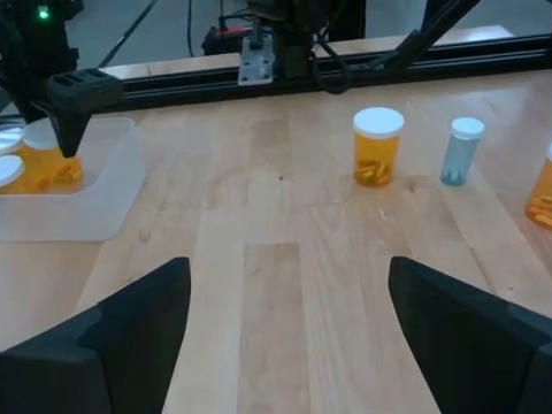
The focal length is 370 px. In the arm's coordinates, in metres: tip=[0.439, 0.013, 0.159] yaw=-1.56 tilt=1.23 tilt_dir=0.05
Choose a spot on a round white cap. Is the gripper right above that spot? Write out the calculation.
Round white cap: pixel (4, 168)
Going straight down, the gripper lands: below the picture
Gap right in the picture ≈ -0.262 m
Gap up in the picture ≈ 0.223 m
Picture right, in the arm's axes = (cos(yaw), sin(yaw)) = (cos(-1.56), sin(-1.56)) = (0.011, -1.000)
Picture up, in the arm's axes = (-sin(yaw), cos(yaw)) = (1.000, 0.011)
Move = gap right × picture right + gap up × picture up = -0.262 × (0.011, -1.000) + 0.223 × (1.000, 0.011) = (0.220, 0.264) m
New position = tip + move = (0.439, 0.013) + (0.220, 0.264) = (0.659, 0.277) m
Distance to move = √(0.220² + 0.264²) = 0.344 m
Lined up (within 0.02 m)? 0.344 ≥ 0.02, so no
